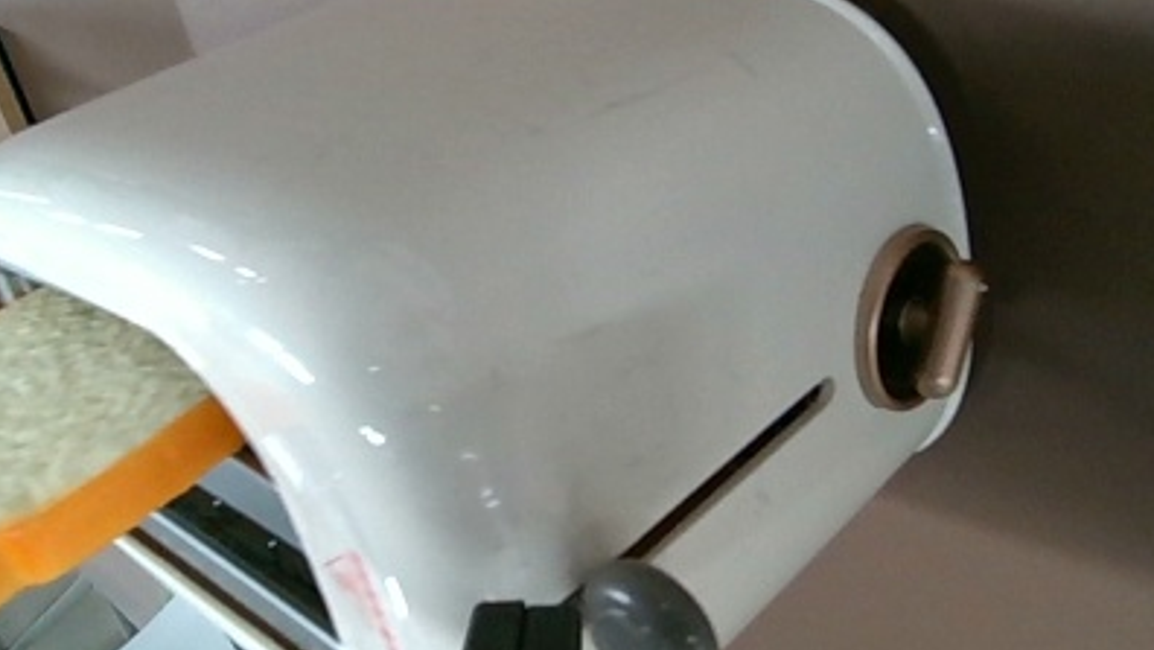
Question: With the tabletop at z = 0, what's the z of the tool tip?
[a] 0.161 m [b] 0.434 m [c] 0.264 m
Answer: a

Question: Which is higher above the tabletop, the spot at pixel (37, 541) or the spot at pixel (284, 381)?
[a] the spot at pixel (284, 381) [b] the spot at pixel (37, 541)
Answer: b

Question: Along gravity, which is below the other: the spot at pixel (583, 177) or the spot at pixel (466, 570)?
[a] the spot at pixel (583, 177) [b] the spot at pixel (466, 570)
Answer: a

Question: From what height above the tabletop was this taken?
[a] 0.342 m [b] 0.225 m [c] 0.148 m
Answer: b

